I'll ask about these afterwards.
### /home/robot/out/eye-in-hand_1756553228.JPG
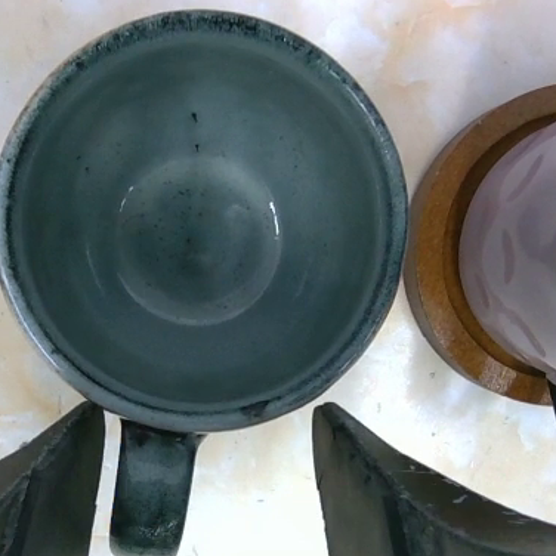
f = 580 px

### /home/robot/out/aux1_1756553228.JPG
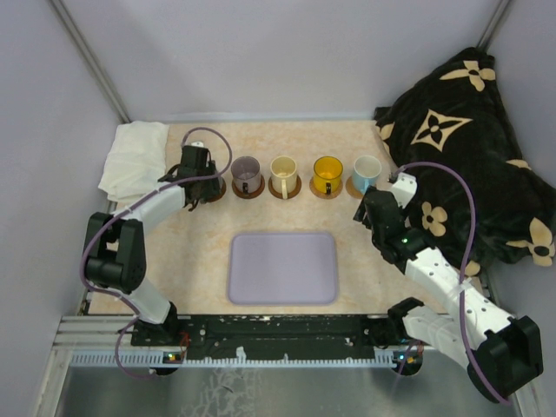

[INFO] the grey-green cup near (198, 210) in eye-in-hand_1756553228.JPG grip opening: 8 cm.
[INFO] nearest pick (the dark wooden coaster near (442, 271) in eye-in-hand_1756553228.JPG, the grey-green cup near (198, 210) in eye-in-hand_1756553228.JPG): The grey-green cup.
